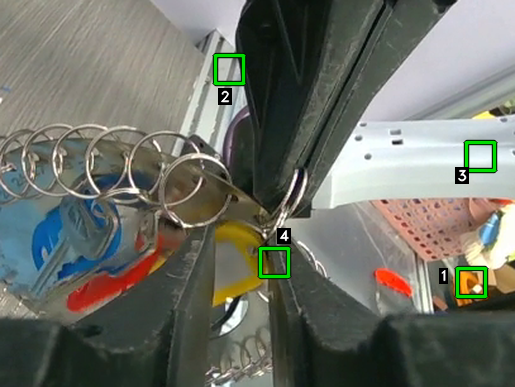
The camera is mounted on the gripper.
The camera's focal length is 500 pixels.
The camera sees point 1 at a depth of 142.5 inches.
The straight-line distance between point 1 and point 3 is 141.6 inches.
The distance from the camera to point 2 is 25.8 inches.
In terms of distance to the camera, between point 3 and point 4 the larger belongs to point 3.
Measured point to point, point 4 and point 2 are 22.5 inches apart.
